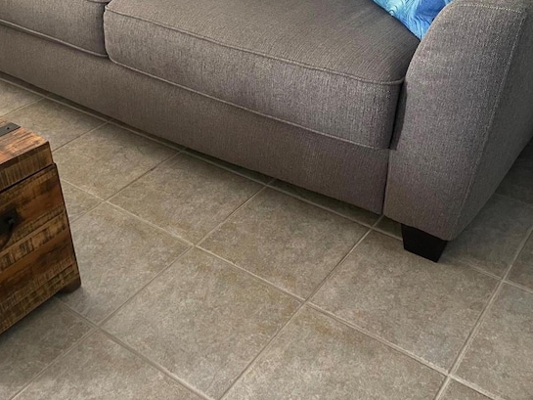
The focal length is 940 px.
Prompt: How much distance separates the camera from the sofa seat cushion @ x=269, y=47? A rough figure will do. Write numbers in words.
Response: Two hundred thirty-seven centimetres.

